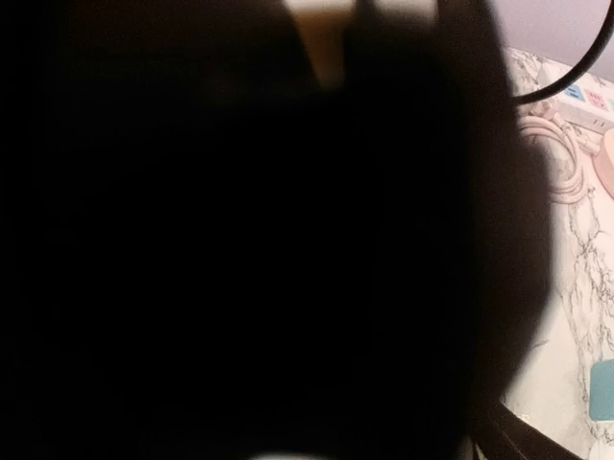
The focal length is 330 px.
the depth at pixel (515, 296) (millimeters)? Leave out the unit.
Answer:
215
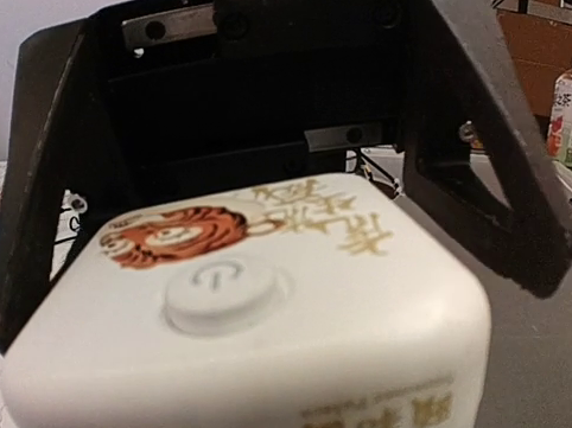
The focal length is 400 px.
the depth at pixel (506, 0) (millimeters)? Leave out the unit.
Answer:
560
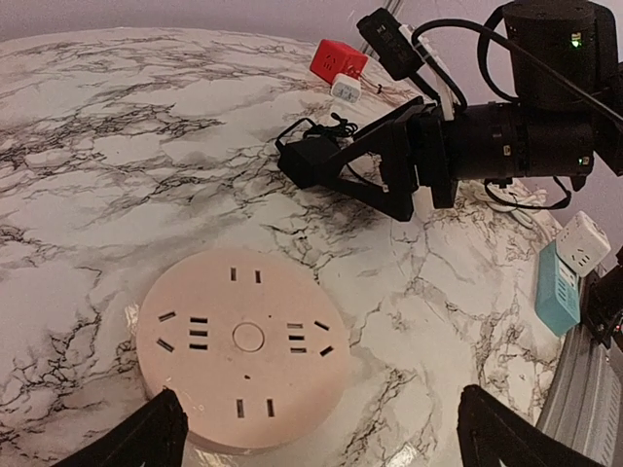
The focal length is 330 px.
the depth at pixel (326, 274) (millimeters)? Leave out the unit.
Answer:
221
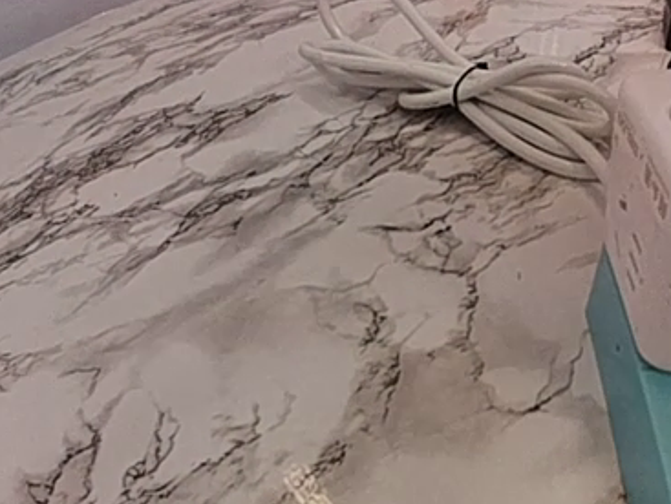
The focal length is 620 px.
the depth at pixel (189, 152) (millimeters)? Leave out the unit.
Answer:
309
